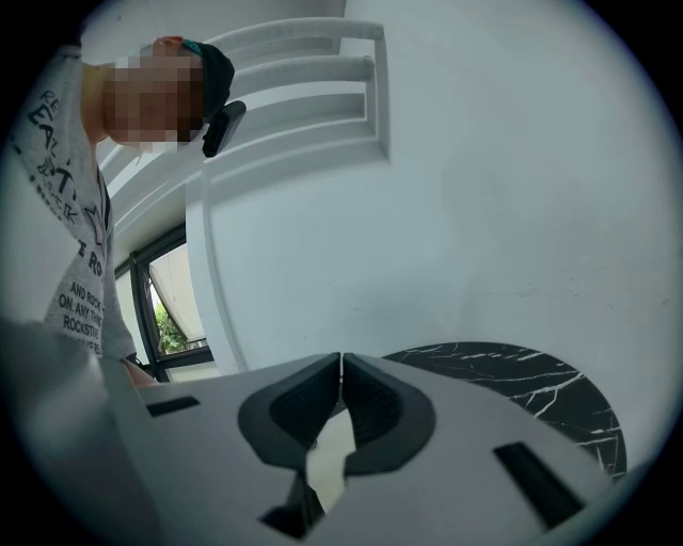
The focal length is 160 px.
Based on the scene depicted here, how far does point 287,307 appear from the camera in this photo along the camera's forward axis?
613 mm

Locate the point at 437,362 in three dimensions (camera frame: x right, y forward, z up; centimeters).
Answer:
(32.1, 46.9, -31.0)

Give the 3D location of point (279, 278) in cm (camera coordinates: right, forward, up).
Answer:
(-26.0, 61.7, -2.6)

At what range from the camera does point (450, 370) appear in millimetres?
398

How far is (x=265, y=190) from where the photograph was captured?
64.1cm

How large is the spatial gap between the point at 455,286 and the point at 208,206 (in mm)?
1150

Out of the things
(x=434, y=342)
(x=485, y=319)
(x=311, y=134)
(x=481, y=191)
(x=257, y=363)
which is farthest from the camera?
(x=311, y=134)

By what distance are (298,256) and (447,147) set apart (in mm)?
666

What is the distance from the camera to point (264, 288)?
607 mm

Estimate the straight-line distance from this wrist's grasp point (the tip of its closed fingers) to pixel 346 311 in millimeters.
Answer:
543

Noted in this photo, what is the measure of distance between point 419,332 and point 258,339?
0.696 metres

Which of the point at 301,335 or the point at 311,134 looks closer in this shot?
the point at 301,335

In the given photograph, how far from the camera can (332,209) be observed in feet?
2.194

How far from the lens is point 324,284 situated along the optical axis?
0.637 m

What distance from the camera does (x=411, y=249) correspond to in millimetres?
694

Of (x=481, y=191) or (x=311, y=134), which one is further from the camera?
(x=311, y=134)

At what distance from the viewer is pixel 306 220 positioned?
2.136 ft

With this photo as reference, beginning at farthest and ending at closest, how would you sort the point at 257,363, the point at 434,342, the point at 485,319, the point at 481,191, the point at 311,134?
the point at 311,134 → the point at 434,342 → the point at 257,363 → the point at 485,319 → the point at 481,191

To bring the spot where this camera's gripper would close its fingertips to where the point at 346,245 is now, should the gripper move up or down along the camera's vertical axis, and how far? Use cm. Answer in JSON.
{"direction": "up", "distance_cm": 16.4}

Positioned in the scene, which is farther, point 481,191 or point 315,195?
point 315,195

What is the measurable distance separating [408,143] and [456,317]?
76.4 centimetres

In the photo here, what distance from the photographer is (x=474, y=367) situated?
36.0 centimetres

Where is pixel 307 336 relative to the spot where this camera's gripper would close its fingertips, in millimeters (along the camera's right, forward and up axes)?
(-138, 507, -205)

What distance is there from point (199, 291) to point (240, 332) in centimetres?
24.5

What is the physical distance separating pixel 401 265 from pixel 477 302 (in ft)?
1.104

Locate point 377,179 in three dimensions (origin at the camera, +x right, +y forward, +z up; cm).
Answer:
(16.1, 70.9, 45.1)

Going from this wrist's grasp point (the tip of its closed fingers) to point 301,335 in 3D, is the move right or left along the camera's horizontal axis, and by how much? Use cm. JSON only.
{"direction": "left", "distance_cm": 16.4}
